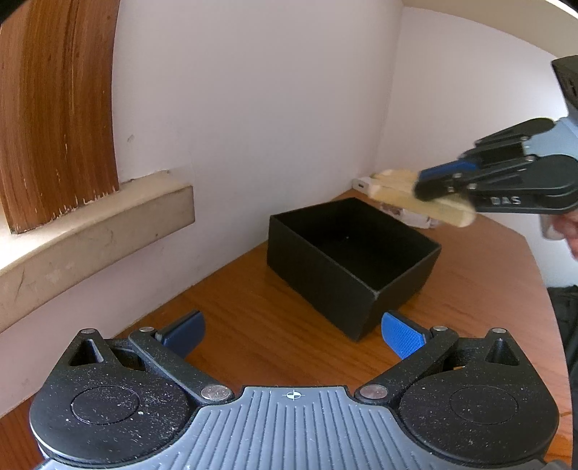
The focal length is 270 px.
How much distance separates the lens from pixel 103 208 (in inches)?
4.85

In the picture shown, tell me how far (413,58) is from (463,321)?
0.549m

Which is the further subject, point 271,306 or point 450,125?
point 450,125

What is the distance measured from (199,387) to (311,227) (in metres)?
0.265

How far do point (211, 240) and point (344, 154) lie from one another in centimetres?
31.0

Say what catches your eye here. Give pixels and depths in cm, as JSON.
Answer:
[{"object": "open matte black box", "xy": [352, 260], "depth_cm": 33.0}]

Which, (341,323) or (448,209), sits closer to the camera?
(448,209)

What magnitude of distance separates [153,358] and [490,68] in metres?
0.709

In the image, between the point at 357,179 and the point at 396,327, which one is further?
the point at 357,179

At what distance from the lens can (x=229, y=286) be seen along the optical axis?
0.876 ft

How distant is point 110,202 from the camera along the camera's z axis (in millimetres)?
128

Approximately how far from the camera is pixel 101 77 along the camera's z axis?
0.095m

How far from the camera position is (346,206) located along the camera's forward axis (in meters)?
0.341

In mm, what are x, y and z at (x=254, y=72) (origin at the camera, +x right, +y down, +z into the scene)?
(-32, -155, 204)

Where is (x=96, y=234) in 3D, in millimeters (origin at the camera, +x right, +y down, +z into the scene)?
(-99, -7, 113)

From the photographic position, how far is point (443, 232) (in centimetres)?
44.0

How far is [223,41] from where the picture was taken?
155 millimetres

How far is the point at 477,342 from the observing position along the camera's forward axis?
7.9cm
